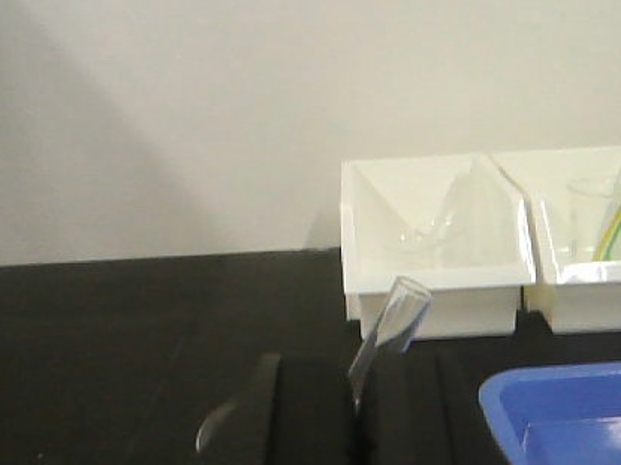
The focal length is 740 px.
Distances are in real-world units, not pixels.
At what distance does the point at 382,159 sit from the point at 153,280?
11.30 inches

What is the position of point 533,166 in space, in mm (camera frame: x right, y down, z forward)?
(236, -70, 765)

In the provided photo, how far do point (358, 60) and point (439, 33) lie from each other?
0.093 meters

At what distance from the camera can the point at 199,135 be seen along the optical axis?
841 millimetres

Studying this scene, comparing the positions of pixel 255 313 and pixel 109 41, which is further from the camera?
pixel 109 41

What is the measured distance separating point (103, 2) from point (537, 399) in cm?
61.6

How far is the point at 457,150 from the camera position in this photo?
0.827m

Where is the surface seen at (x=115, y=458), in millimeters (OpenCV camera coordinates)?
(-125, 145, 486)

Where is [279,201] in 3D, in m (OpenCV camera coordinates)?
(-0.037, -0.037, 0.857)

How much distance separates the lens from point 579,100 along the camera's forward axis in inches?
31.61

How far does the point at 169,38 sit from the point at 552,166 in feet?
1.437

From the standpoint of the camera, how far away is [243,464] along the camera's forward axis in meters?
0.084

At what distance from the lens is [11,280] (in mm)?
839

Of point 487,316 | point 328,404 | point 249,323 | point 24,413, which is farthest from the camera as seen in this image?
point 249,323

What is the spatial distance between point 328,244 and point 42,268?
0.330 m

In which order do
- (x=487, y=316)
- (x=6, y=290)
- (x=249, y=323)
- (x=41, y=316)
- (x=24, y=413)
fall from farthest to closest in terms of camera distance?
1. (x=6, y=290)
2. (x=41, y=316)
3. (x=249, y=323)
4. (x=487, y=316)
5. (x=24, y=413)

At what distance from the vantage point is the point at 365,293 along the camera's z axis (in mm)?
574

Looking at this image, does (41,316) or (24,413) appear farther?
(41,316)

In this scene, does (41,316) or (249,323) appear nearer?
(249,323)

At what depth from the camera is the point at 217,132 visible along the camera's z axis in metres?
0.839

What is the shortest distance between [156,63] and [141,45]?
2.4cm

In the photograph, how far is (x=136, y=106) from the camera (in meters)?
0.837

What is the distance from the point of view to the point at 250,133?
2.747 ft
